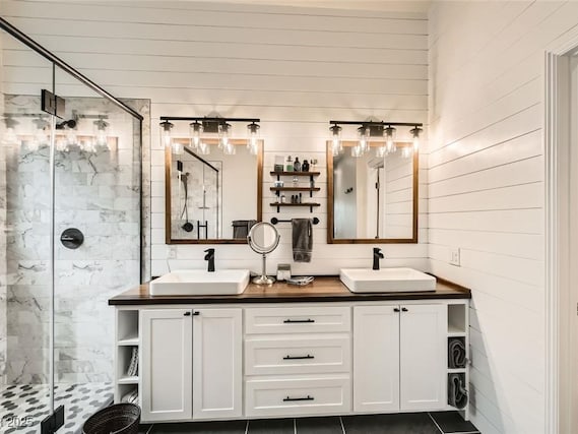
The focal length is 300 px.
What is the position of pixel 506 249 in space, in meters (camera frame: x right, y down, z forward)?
(1.17, 0.17, 1.58)

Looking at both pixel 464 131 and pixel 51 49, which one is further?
pixel 51 49

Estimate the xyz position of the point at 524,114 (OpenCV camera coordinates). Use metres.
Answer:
(1.17, -0.51, 1.46)

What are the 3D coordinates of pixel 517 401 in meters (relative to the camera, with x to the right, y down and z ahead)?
(1.19, 0.96, 1.53)

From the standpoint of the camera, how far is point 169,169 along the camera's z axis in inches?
96.5

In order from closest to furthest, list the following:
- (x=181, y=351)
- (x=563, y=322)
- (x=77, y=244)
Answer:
(x=563, y=322), (x=181, y=351), (x=77, y=244)

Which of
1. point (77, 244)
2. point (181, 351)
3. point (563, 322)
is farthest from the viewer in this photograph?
point (77, 244)

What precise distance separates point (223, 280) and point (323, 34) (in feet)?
6.94

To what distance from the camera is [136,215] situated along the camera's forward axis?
8.03ft

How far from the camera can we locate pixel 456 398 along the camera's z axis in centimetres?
192

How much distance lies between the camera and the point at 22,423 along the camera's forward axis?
1.83 metres

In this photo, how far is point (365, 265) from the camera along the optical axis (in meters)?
2.51

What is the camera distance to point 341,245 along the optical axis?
8.20ft

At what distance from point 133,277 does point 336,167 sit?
72.4 inches

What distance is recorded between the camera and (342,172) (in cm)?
248

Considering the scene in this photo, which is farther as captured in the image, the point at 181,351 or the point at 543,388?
the point at 181,351

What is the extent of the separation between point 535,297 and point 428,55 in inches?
80.9

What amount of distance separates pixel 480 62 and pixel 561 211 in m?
1.05

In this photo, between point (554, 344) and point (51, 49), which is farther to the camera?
point (51, 49)

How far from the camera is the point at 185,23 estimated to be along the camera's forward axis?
2.45 meters

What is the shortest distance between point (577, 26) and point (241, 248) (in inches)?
89.8

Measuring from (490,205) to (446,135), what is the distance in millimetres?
761

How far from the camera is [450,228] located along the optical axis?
216cm
